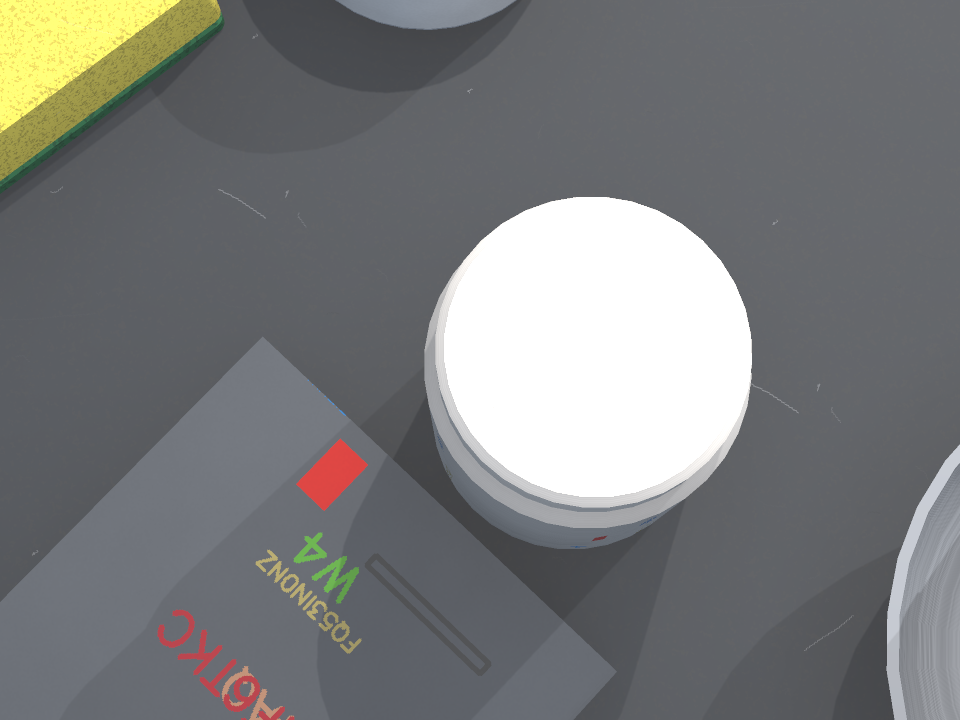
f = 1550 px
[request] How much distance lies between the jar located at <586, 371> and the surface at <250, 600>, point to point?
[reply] 12.2 centimetres
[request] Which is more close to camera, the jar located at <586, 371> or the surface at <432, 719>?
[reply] the jar located at <586, 371>
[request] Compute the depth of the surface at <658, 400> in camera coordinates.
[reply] 33.4 centimetres
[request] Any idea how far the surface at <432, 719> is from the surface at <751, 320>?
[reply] 14.1 centimetres
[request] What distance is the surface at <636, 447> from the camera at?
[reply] 33.2 centimetres
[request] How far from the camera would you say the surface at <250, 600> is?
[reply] 40.3 centimetres
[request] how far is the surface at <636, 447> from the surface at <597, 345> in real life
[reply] 2.4 centimetres
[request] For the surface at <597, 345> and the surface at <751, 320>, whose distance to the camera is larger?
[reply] the surface at <751, 320>
